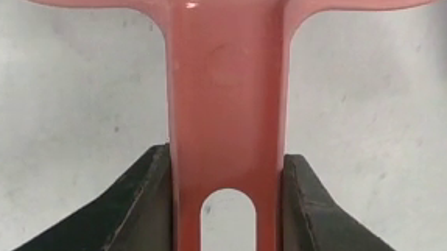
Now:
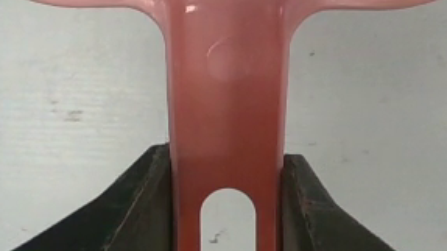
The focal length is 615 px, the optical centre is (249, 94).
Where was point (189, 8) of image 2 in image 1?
moved
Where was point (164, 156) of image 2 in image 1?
on the gripper
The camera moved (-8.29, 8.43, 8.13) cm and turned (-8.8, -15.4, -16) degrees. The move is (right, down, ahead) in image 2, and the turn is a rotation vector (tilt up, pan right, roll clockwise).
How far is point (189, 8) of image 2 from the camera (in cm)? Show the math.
Match in image 1: it moved, so can't triangulate
Estimated depth: about 12.7 cm
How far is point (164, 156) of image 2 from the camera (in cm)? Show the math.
Match in image 1: it moves with the camera, so can't triangulate
Estimated depth: about 13.5 cm
